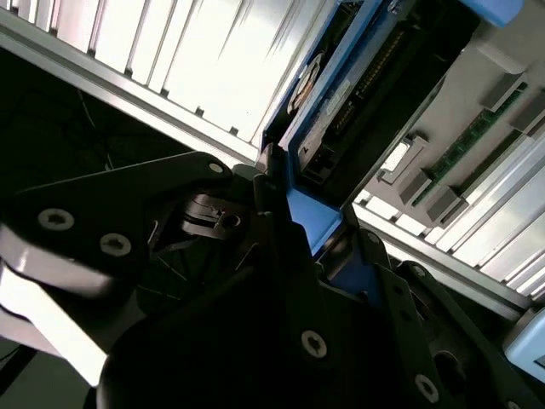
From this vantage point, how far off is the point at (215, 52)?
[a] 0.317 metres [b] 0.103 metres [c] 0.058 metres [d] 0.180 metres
a
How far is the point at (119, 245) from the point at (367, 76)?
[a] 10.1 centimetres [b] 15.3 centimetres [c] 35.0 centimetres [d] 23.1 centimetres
a
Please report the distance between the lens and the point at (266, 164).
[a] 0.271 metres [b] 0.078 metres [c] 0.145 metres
c
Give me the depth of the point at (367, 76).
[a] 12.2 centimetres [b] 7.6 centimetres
a
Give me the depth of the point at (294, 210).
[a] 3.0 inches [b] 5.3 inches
b
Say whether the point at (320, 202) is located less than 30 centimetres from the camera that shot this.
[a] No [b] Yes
b
